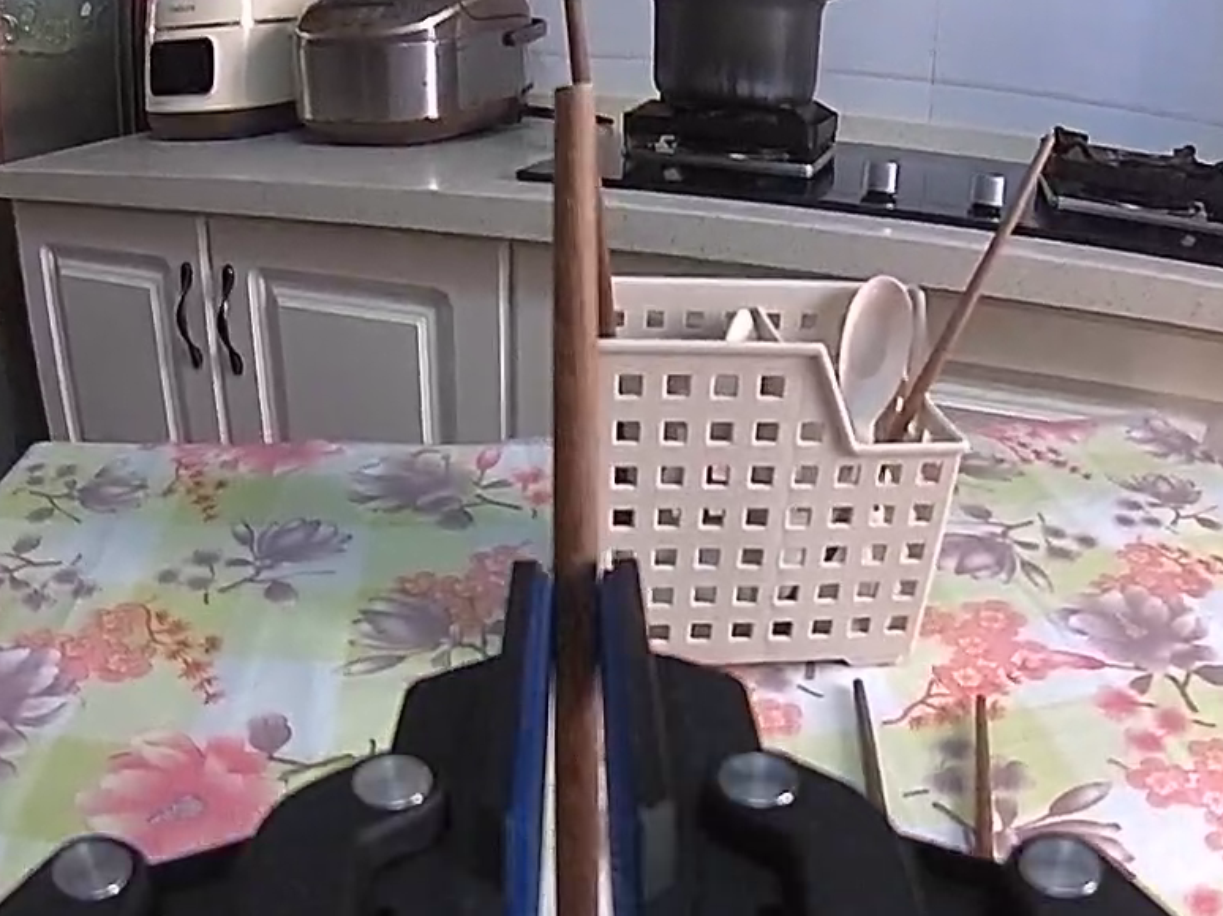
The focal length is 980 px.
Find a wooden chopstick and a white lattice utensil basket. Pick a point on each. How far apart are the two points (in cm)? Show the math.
Wooden chopstick: pixel (899, 416), depth ≈ 39.3 cm
White lattice utensil basket: pixel (786, 537), depth ≈ 36.6 cm
Difference across the image ≈ 7.1 cm
Depth difference = 39.3 - 36.6 = 2.7 cm
Distance = sqrt(difference across the image^2 + depth difference^2) = sqrt(7.1^2 + 2.7^2) = 7.6 cm
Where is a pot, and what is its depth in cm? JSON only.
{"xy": [741, 24], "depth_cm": 97.4}
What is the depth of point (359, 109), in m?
1.152
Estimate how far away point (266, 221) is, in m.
1.011
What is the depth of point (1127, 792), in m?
0.307
